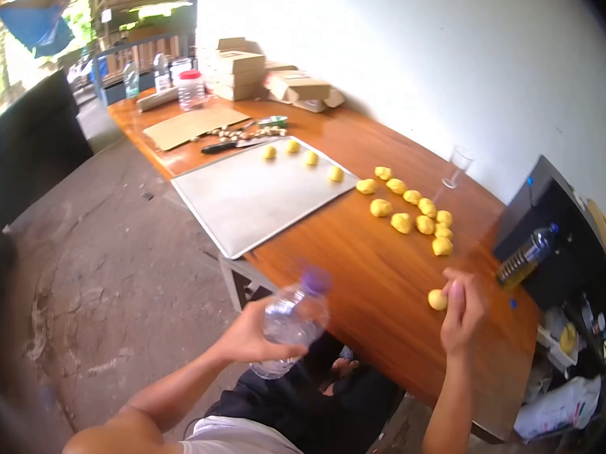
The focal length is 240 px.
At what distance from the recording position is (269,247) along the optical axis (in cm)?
51.3

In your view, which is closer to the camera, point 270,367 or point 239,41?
point 270,367

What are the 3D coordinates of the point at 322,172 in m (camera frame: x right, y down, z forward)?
(0.059, -0.161, 0.712)

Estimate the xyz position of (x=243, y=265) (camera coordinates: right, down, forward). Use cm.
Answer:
(-18.8, 12.4, 75.6)

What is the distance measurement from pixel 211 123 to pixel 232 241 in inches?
23.69

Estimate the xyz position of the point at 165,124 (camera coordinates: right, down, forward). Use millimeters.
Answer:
(-565, -432, 835)

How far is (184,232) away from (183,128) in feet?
2.761

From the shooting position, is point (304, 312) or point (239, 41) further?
point (239, 41)

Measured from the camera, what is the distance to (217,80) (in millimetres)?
1023

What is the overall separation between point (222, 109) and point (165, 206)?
3.300 ft

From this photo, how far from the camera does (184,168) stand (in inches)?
25.67

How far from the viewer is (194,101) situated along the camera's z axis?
0.929 meters

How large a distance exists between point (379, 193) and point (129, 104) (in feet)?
4.245

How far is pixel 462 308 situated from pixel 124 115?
57.38 inches

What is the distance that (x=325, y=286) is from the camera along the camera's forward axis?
18.04 inches

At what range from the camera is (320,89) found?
3.106 ft

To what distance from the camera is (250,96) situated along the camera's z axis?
1.046 m

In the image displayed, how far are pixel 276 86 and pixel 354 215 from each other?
68.3cm

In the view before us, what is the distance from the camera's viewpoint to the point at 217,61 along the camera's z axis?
2.987 feet

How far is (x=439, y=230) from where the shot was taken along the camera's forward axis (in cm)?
60.0
